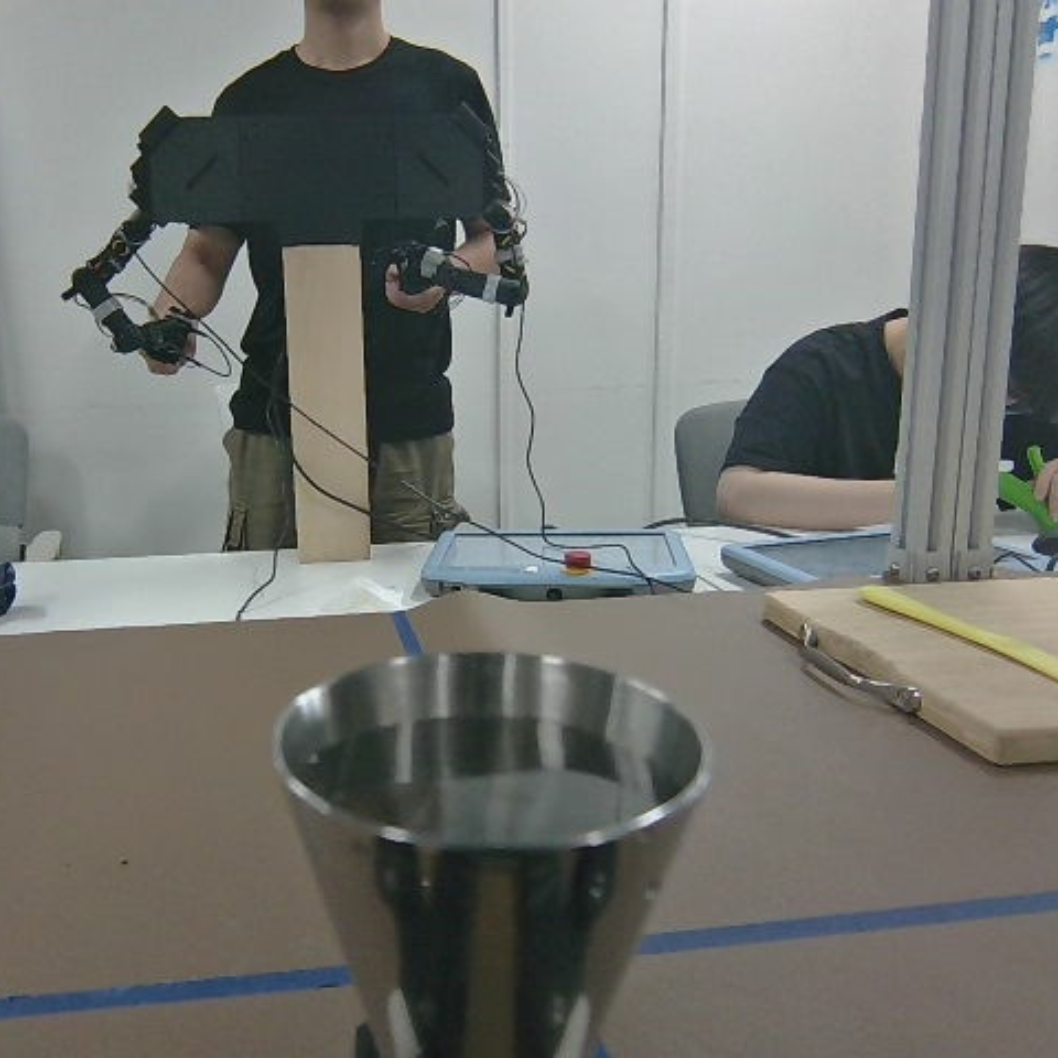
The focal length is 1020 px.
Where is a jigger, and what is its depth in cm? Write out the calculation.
Position in the image: (441, 871)
Endpoints: (309, 855), (671, 855)
Span in pixels = 671 − 309 = 362 px
Actual span ≈ 6.9 cm
Depth = focal length × actual span ÷ span in pixels = 1020 × 6.9 ÷ 362 = 19.4 cm
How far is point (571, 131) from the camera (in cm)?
253.0
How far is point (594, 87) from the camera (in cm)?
251.5
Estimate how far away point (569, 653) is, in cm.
62.5
